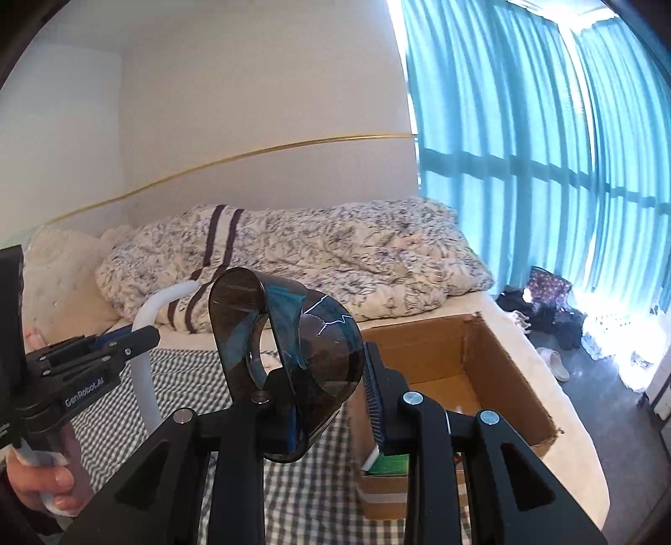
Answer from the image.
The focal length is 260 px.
1. How far is it from the point at <318, 91> over to the point at <508, 185> (meters)?
~1.28 m
2. Report the depth value at the point at <254, 342>. Use meters.
0.12 m.
3. What's the camera-distance offset of the point at <516, 226> beyond the point at <318, 91> (meters)?
Close to 0.30 m.
4. Is the point at <413, 440> more remote from the camera than the point at <508, 185>? Yes or no?
No
5. camera to the point at <215, 164> distance pls
Use meters.
The depth is 1.33 m.
